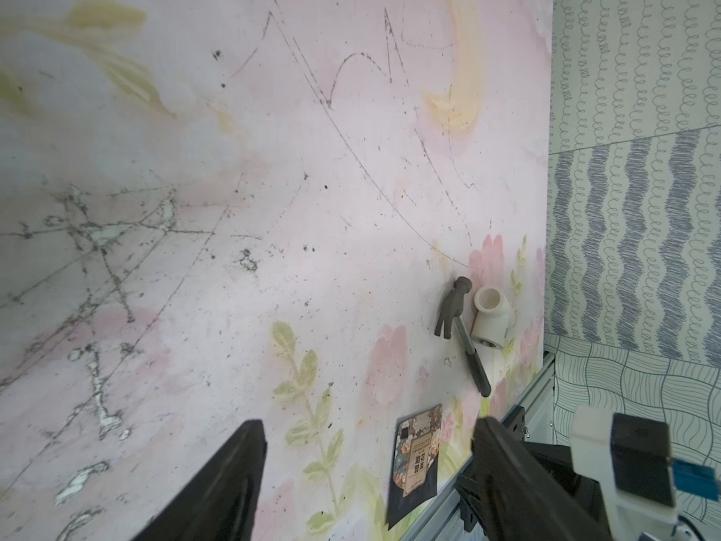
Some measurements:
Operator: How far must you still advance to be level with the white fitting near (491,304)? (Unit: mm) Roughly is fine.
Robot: ~239 millimeters
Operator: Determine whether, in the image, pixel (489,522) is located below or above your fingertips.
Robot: Below
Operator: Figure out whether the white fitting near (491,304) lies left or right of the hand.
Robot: Right
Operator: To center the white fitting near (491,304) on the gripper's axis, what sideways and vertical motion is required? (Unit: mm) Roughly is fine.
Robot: Right: 145 millimeters, then down: 117 millimeters
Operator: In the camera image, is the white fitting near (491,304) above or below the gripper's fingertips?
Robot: Above
